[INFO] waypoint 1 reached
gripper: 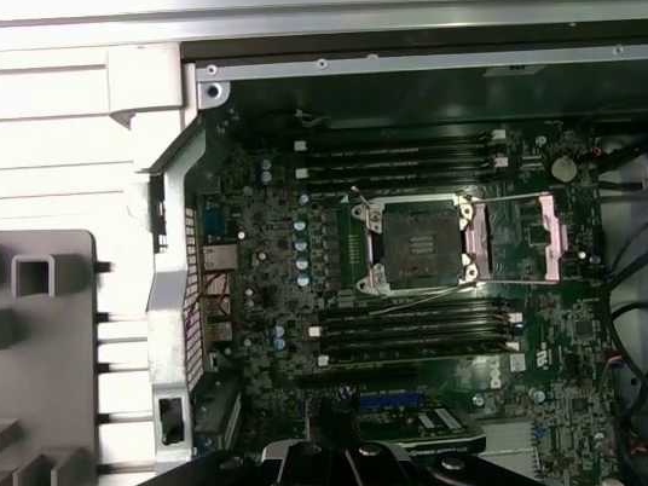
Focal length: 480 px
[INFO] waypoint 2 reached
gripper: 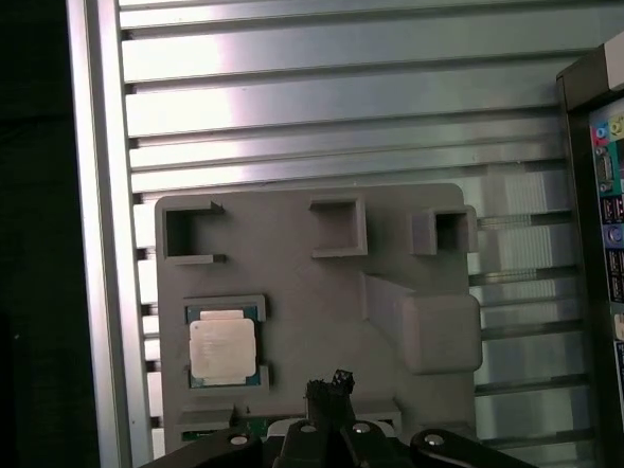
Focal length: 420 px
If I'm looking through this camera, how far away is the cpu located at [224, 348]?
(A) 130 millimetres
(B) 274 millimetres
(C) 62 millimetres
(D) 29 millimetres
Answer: (B) 274 millimetres
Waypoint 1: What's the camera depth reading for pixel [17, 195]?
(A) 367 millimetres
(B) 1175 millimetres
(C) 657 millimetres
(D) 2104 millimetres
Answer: (A) 367 millimetres
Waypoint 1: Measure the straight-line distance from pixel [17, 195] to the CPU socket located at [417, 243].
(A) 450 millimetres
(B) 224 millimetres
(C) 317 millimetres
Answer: (C) 317 millimetres
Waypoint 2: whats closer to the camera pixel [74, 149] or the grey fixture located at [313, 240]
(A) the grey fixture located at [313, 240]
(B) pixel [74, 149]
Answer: (A) the grey fixture located at [313, 240]
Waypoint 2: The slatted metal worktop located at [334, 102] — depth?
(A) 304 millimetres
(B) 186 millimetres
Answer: (A) 304 millimetres
